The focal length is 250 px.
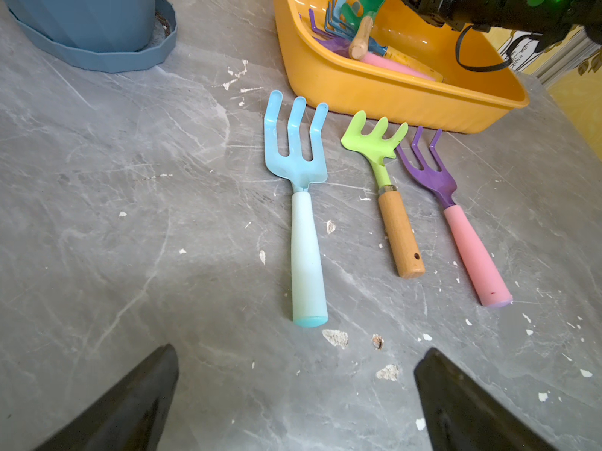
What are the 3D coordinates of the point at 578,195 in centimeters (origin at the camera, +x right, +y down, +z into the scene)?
(47.1, -4.9, 44.3)

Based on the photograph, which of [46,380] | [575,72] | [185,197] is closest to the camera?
[46,380]

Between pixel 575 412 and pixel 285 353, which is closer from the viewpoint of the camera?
pixel 285 353

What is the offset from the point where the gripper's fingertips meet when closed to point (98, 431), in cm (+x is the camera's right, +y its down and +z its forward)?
(-4.5, -0.1, -3.6)

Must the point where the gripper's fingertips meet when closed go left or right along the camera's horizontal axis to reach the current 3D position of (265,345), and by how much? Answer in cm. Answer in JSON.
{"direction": "left", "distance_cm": 2.2}

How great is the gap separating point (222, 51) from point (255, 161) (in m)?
0.153

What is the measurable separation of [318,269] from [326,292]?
0.090 feet

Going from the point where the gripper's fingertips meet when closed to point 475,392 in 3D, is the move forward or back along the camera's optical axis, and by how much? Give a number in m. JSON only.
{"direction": "back", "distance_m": 0.024}

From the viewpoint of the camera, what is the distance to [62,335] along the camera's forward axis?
14.2cm

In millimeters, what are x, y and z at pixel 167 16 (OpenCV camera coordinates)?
(-149, -219, 270)

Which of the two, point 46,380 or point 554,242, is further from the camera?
point 554,242

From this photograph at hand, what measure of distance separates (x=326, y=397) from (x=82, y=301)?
6.64 inches

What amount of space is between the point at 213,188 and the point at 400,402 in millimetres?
215

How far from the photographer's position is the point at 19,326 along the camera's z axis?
137mm

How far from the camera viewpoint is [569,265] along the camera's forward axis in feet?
1.128

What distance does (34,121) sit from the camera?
0.184 m

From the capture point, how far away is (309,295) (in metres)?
0.182

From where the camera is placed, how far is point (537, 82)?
0.638 m

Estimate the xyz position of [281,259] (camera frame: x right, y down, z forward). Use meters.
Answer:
(-0.017, 0.026, 0.208)

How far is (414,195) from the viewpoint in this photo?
299mm

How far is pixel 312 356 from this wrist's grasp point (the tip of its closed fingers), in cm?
9.8

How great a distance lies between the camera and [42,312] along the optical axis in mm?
143

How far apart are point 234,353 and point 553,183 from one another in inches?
21.67

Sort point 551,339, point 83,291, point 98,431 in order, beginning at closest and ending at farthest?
point 98,431
point 83,291
point 551,339

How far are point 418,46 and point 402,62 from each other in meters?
0.089

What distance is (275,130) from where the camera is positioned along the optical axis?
0.262m

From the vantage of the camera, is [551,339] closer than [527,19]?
No
